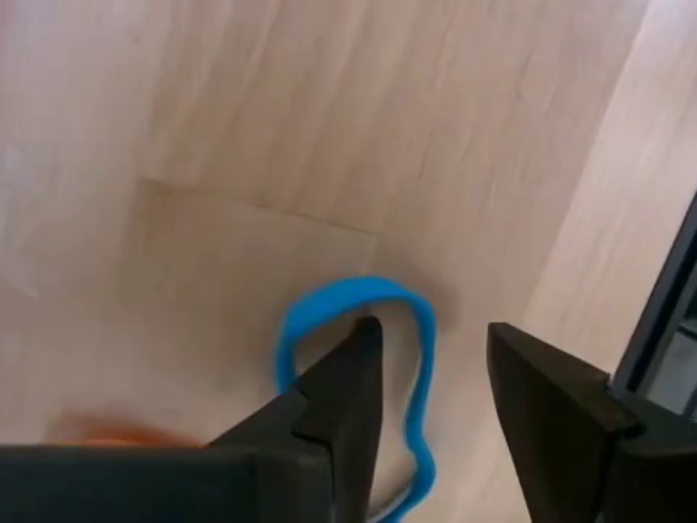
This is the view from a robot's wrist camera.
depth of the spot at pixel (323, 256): 9cm
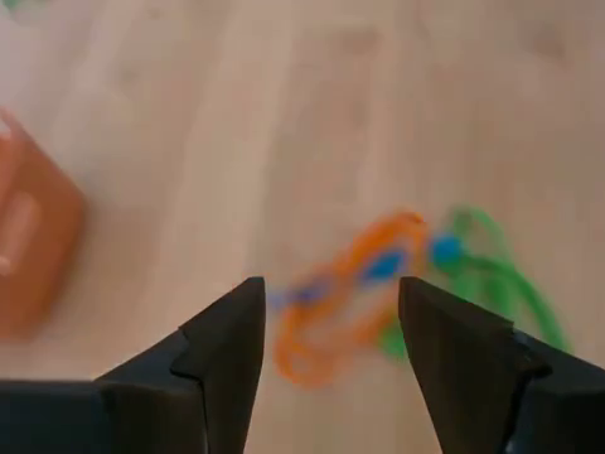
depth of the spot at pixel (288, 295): 18cm
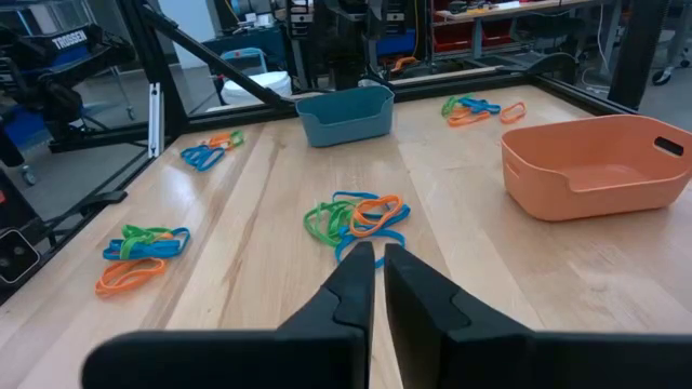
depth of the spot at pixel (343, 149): 54cm
